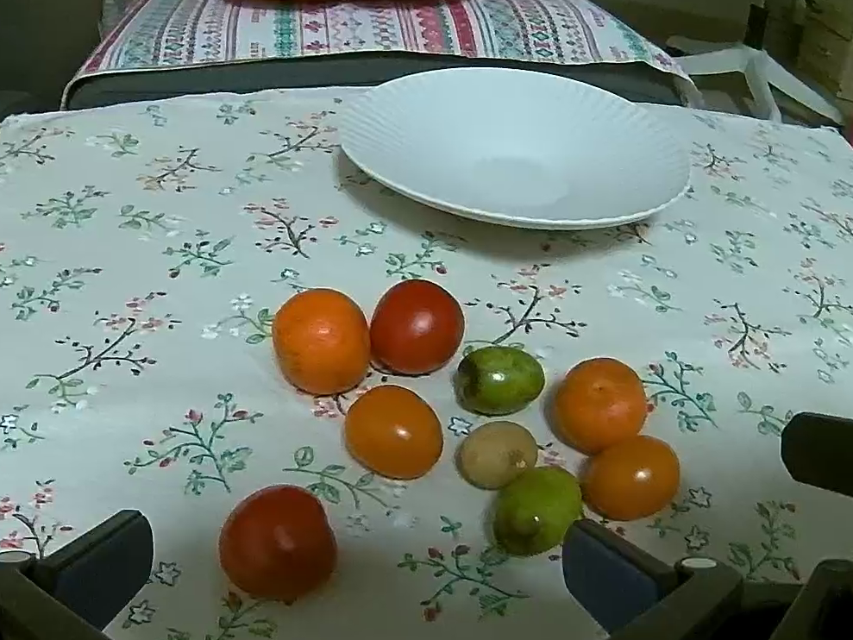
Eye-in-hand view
**Question:** Ranking the floral tablecloth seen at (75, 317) and the red tomato by distance from the camera, which comes out farther?
A: the red tomato
B: the floral tablecloth
**Answer:** B

**Question:** Give your best guess for how wide the red tomato is.
A: 5.5 centimeters
B: 3.7 centimeters
**Answer:** B

**Question:** From the camera, how far is the empty white plate?
A: 26.7 centimeters
B: 40.6 centimeters
C: 11.6 centimeters
D: 17.6 centimeters
**Answer:** B

